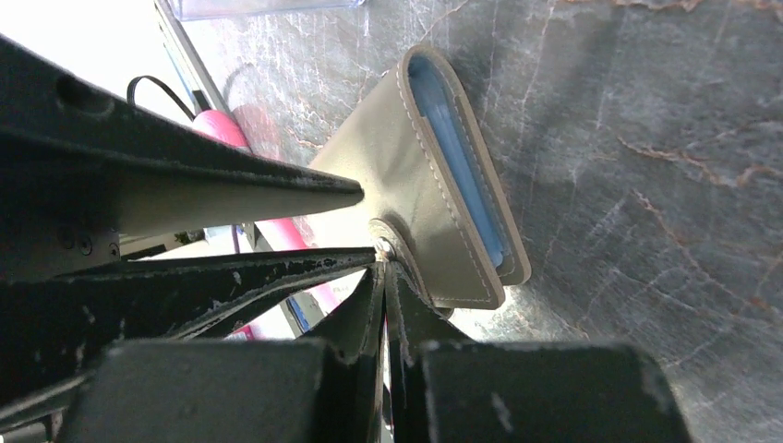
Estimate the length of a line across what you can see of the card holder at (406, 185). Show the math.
Actual size: about 7.4 cm
Edge pixels: (365, 98), (523, 283)
Size in pixels = sqrt((523 - 365)^2 + (283 - 98)^2) = 243 px
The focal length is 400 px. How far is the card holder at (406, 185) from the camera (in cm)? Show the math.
Distance from the camera = focal length * actual size / size in pixels = 400 * 7.4 / 243 = 12.2 cm
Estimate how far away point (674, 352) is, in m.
0.087
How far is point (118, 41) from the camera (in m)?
0.579
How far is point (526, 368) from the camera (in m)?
0.032
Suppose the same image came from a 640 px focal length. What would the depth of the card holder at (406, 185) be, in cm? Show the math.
Distance from the camera = focal length * actual size / size in pixels = 640 * 7.4 / 243 = 19.5 cm
